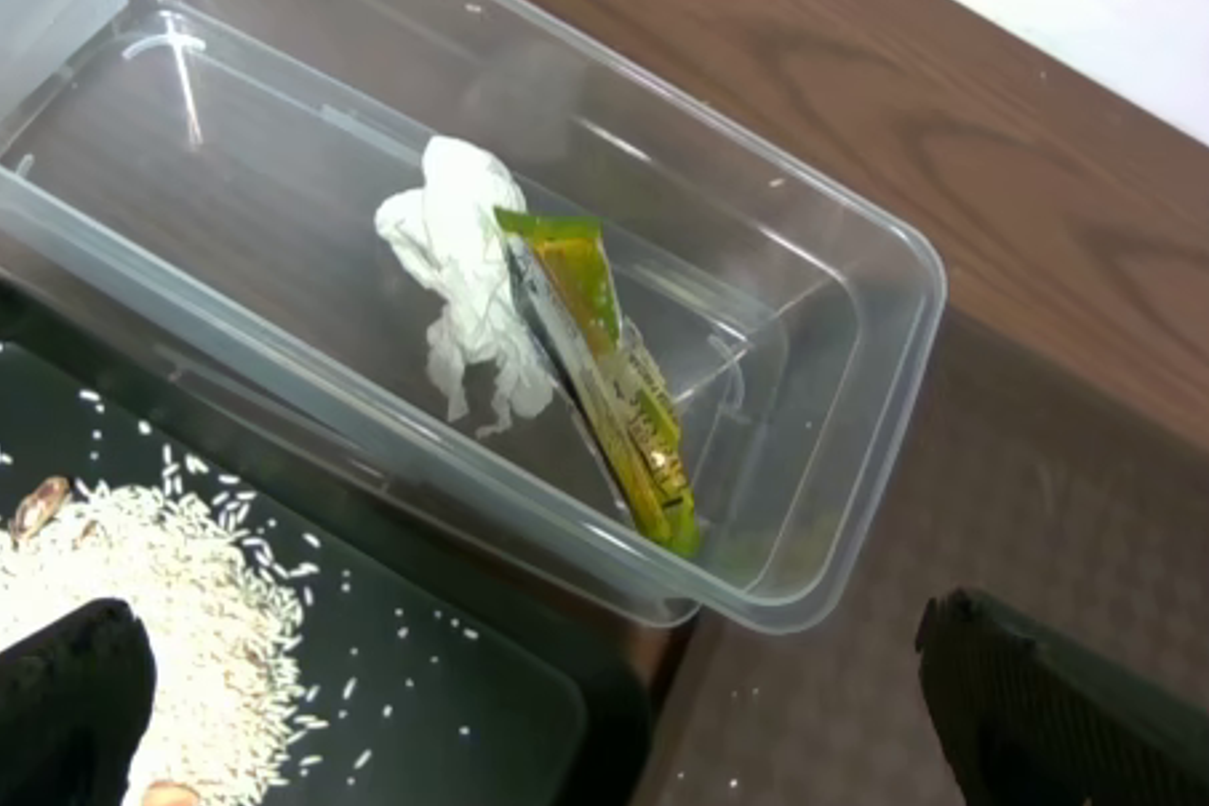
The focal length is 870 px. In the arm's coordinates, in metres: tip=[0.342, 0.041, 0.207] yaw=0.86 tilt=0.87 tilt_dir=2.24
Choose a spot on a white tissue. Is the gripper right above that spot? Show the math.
White tissue: at (436, 228)
Going straight down, the gripper lands at: (375, 673)
Offset right in the image ~ 0.007 m
Offset up in the image ~ 0.150 m
Image right, in the arm's axes = (cos(yaw), sin(yaw)) = (cos(0.86), sin(0.86)) = (0.652, 0.758)
Image up, in the arm's axes = (-sin(yaw), cos(yaw)) = (-0.758, 0.652)
Move = offset right * image right + offset up * image up = 0.007 * (0.652, 0.758) + 0.150 * (-0.758, 0.652) = (-0.109, 0.103) m
Target = tip + move = (0.342, 0.041) + (-0.109, 0.103) = (0.233, 0.144) m
Length of the move = sqrt((-0.109)**2 + 0.103**2) = 0.150 m
Lined up (within 0.02 m)? 0.150 >= 0.02, so no
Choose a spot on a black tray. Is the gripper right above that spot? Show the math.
Black tray: at (508, 732)
Going straight down, the gripper lands at: (375, 673)
Offset right in the image ~ 0.045 m
Offset up in the image ~ -0.018 m
Image right, in the arm's axes = (cos(yaw), sin(yaw)) = (cos(0.86), sin(0.86)) = (0.652, 0.758)
Image up, in the arm's axes = (-sin(yaw), cos(yaw)) = (-0.758, 0.652)
Move = offset right * image right + offset up * image up = 0.045 * (0.652, 0.758) + (-0.018) * (-0.758, 0.652) = (0.043, 0.022) m
Target = tip + move = (0.342, 0.041) + (0.043, 0.022) = (0.385, 0.063) m
Length of the move = sqrt(0.043**2 + 0.022**2) = 0.048 m
Lined up (within 0.02 m)? 0.048 >= 0.02, so no
